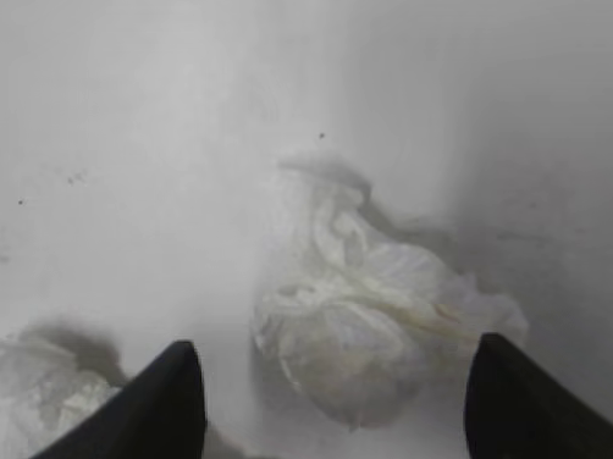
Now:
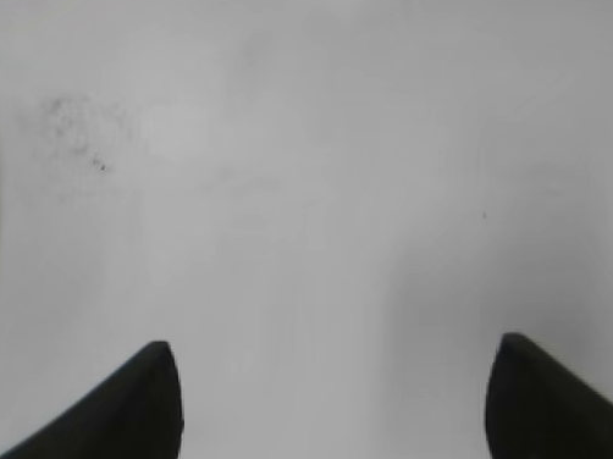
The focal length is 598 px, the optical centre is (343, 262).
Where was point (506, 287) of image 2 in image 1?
out of view
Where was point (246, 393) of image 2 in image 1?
out of view
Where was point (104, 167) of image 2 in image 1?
out of view
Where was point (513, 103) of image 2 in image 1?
out of view
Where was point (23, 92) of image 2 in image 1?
out of view
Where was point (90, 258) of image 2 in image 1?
out of view
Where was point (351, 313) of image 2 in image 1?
out of view
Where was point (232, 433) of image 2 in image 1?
out of view
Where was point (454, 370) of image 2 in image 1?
out of view
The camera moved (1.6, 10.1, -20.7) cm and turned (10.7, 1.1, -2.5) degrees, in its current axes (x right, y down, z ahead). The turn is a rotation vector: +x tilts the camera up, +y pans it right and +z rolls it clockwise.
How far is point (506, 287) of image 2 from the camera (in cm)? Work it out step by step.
Same point in image 1: out of view, so can't triangulate
Depth by eye ≈ 35.8 cm
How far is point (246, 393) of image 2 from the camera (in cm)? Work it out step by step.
Same point in image 1: out of view, so can't triangulate
Depth by eye ≈ 36.8 cm
